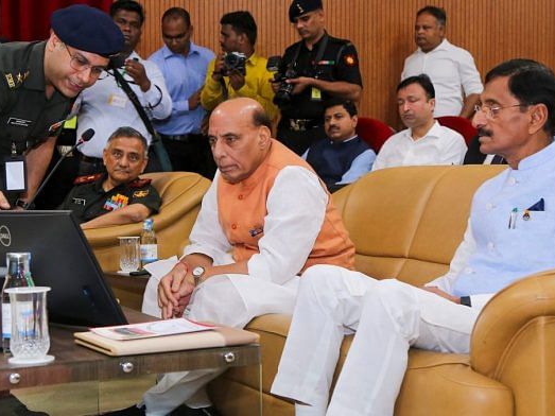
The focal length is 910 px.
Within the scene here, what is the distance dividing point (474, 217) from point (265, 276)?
709 millimetres

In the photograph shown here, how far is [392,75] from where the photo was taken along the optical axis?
7050mm

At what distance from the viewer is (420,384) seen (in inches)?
82.6

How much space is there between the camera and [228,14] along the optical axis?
18.2ft

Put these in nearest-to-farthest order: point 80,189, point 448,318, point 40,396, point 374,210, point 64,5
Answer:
point 40,396, point 448,318, point 374,210, point 80,189, point 64,5

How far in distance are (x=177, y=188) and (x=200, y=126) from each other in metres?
1.04

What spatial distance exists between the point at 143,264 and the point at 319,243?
118 cm

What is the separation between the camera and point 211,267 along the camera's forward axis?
3.04 m

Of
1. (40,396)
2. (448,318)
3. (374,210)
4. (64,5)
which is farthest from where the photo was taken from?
(64,5)

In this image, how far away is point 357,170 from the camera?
5.19m

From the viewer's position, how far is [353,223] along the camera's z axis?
357 cm

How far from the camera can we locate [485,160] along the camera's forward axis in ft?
14.7

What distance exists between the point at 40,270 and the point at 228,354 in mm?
457

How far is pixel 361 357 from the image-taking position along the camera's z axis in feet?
6.99

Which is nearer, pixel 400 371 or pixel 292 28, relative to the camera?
pixel 400 371

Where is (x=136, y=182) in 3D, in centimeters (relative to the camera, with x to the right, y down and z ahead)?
(-71, -13, 458)

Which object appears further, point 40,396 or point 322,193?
point 322,193

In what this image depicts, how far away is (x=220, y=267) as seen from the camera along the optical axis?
9.92 feet

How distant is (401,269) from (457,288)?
2.08ft

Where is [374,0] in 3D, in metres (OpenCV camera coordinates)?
(0.74, -1.60, 6.98)

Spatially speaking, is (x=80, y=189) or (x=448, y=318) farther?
(x=80, y=189)

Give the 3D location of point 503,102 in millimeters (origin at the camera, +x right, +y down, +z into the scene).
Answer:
(637, -298, 2554)

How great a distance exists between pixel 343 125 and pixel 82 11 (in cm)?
254
